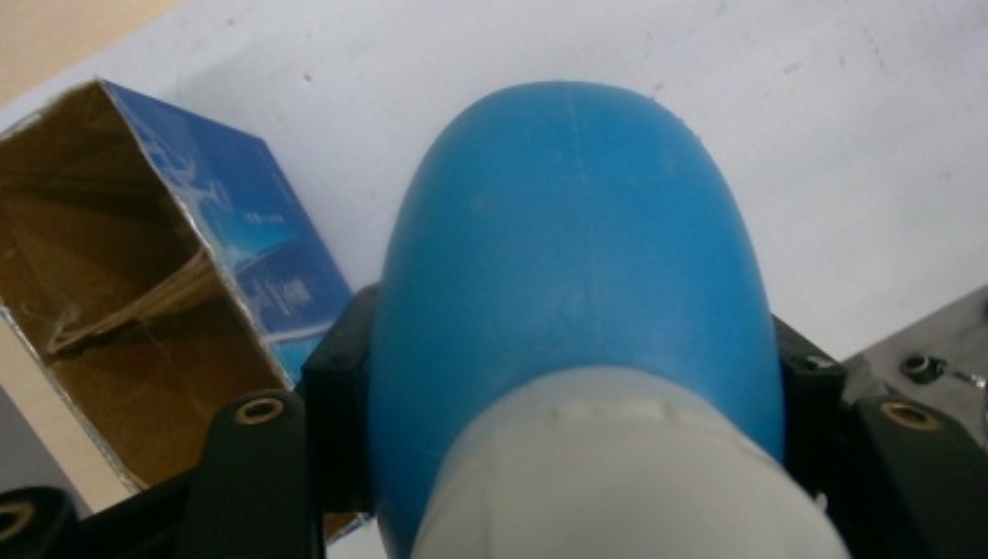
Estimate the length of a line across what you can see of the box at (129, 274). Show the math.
Actual size ≈ 18.6 cm
Endpoints: (30, 350), (276, 164)
Apparent size = sqrt((276 - 30)^2 + (350 - 164)^2) = 308 px
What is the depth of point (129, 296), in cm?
30.9
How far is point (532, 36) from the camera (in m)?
0.388
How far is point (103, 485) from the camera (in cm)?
44.4
